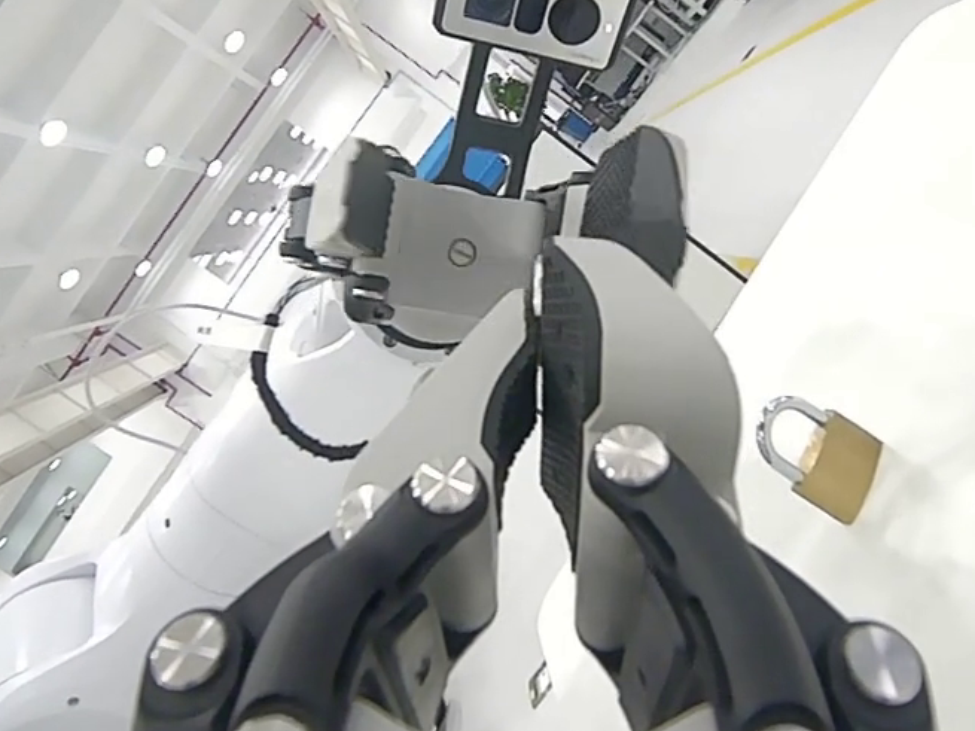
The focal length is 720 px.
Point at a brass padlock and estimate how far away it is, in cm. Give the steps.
Position in the image: (832, 456)
Edge pixels: (793, 490), (840, 414)
Size in the image = sqrt((840 - 793)^2 + (490 - 414)^2) = 89 px
True size: about 4.3 cm
Depth = focal length * true size / size in the image = 720 * 4.3 / 89 = 34.8 cm
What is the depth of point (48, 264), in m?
4.954
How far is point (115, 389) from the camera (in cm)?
577.9
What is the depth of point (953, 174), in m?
0.424
